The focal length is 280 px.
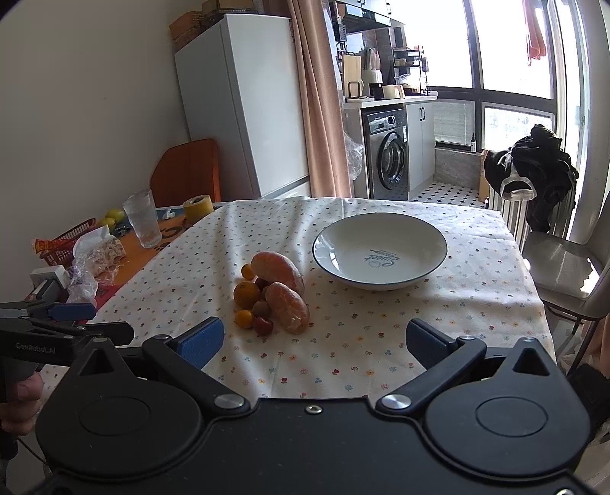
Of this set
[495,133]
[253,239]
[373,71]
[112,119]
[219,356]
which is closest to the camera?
[219,356]

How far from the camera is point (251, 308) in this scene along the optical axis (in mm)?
383

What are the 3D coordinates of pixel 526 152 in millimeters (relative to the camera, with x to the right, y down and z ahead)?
(889, -413, 891)

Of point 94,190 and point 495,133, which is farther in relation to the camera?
point 495,133

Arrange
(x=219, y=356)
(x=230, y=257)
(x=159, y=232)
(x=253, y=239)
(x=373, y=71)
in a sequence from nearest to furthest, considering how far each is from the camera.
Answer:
(x=219, y=356) → (x=230, y=257) → (x=253, y=239) → (x=159, y=232) → (x=373, y=71)

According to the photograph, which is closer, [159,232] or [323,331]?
[323,331]

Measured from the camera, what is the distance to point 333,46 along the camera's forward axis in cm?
121.5

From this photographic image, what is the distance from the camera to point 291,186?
135.2 centimetres

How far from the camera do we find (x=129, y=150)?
3.809ft

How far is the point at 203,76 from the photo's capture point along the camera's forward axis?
1.074 m

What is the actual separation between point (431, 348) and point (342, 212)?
1.752ft

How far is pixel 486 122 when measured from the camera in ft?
7.085

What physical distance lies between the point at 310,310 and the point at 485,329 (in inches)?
8.94

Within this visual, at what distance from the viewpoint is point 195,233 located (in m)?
0.622

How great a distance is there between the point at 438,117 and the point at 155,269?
287.4 centimetres

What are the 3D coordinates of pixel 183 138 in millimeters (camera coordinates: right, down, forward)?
(-722, -629, 1376)

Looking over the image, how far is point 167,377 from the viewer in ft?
0.215

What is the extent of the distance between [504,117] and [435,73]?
810 millimetres

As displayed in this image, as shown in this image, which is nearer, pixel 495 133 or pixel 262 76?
pixel 262 76

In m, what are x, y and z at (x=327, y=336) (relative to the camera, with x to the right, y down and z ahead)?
(0.017, 0.102, 0.330)

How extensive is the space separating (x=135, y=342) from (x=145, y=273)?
0.195 m

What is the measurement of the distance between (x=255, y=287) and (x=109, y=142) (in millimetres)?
1289

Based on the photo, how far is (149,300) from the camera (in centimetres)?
43.0
